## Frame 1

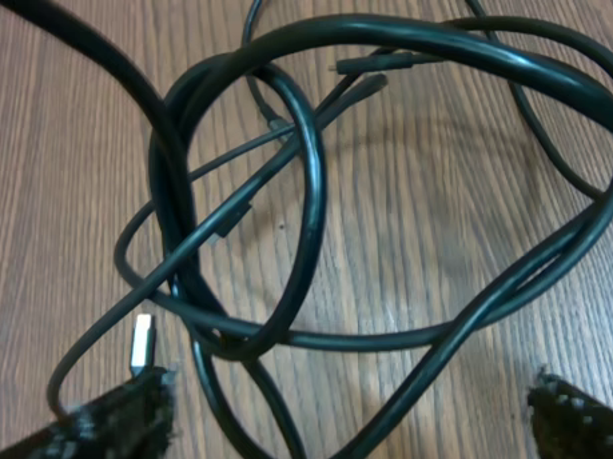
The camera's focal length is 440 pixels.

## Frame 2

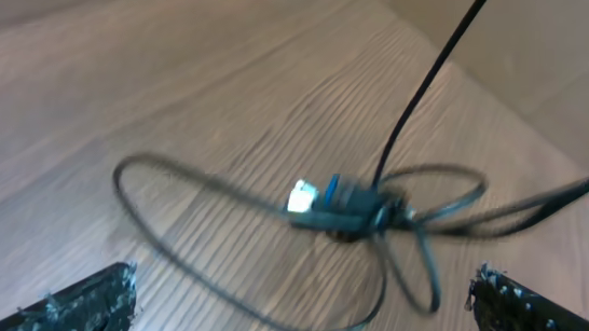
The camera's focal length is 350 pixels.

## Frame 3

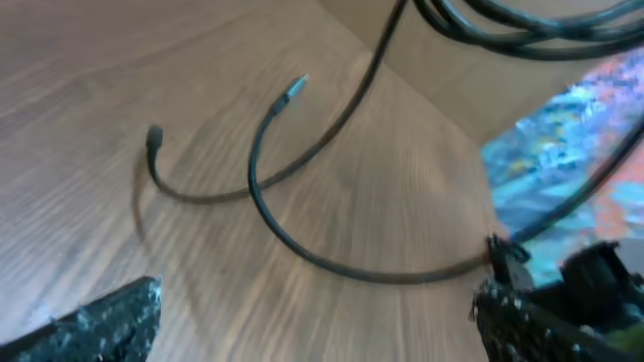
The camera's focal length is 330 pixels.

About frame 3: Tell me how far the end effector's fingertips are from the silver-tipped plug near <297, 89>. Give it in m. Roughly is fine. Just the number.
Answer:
0.44
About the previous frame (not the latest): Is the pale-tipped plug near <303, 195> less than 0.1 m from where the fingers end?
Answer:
no
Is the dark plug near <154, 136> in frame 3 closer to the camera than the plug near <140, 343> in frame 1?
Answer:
no
